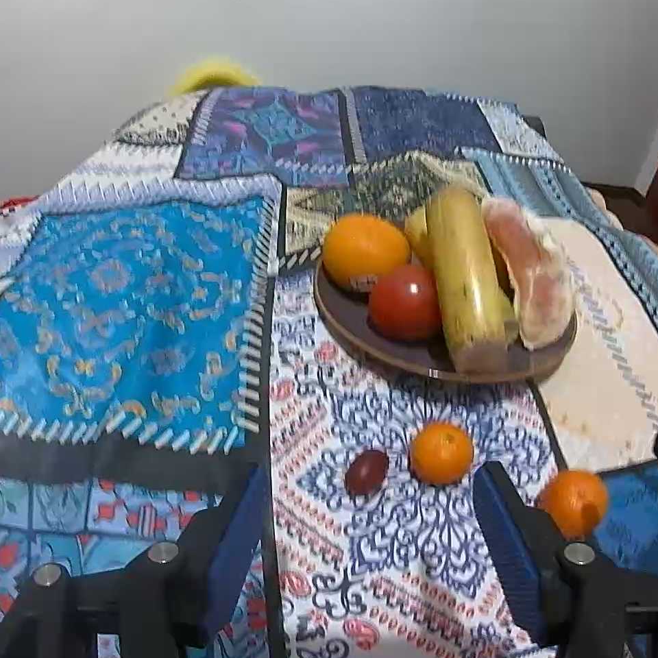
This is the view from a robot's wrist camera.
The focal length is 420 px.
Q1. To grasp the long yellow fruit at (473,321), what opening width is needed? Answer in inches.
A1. 1.3 inches.

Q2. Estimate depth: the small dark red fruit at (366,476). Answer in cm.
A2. 20.7 centimetres.

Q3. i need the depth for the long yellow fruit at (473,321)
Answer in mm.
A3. 215 millimetres.

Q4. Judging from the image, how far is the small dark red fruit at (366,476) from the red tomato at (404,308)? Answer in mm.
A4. 101 millimetres.

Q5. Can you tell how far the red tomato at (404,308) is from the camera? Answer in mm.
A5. 250 millimetres.

